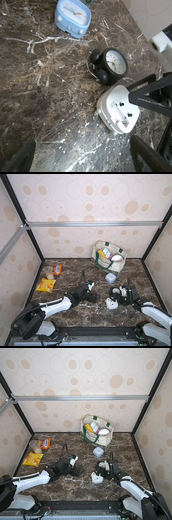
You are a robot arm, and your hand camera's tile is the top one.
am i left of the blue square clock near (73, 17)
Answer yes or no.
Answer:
No
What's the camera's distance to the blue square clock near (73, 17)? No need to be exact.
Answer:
Roughly 9in
